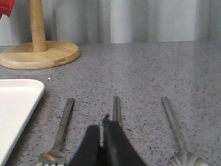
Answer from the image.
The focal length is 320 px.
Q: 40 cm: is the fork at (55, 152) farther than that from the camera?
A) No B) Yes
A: A
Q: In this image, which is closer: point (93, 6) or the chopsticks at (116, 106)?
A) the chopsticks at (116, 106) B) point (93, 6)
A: A
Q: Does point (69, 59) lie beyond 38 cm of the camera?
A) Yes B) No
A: A
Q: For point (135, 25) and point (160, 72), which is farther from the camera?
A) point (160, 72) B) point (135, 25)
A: B
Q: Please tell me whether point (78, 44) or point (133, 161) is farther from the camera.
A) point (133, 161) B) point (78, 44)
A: B
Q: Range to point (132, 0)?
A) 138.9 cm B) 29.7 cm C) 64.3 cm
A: C
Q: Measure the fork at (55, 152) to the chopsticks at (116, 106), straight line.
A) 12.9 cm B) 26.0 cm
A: A
